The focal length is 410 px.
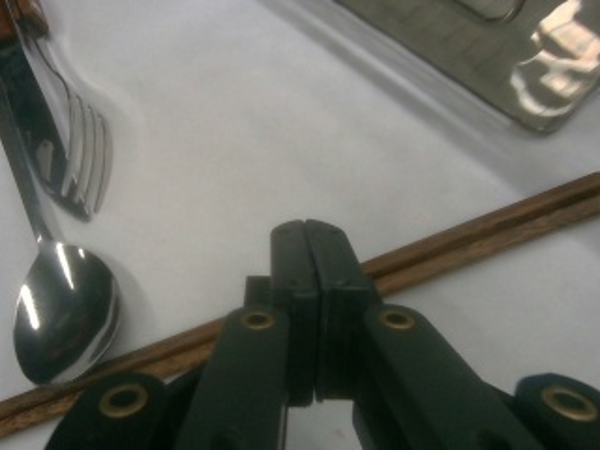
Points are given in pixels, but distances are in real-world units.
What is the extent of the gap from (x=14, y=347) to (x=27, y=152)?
0.082 meters

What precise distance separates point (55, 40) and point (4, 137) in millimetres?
59

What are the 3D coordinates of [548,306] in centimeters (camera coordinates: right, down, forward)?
(7.8, 2.6, 13.5)

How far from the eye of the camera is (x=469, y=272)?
139 millimetres

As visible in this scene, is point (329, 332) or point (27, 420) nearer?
point (329, 332)

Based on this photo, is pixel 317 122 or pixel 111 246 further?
pixel 317 122

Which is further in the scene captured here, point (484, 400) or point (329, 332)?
point (329, 332)

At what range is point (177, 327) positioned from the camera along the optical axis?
13.0 centimetres

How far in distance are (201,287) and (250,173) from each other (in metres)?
0.048

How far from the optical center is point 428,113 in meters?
0.168

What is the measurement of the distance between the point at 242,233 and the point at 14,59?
0.139 m

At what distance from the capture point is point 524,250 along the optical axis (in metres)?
0.143

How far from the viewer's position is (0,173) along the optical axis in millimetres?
154

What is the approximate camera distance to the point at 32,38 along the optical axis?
0.601ft

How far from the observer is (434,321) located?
0.434 feet

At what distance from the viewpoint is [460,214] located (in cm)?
14.9

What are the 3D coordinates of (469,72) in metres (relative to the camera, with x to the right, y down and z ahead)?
(0.066, -0.059, 0.164)

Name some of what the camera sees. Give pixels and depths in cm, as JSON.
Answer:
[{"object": "fork", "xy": [77, 141], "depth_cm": 16.0}, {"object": "spoon", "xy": [62, 312], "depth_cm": 11.7}, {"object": "chopsticks", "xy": [473, 229], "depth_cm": 14.3}]
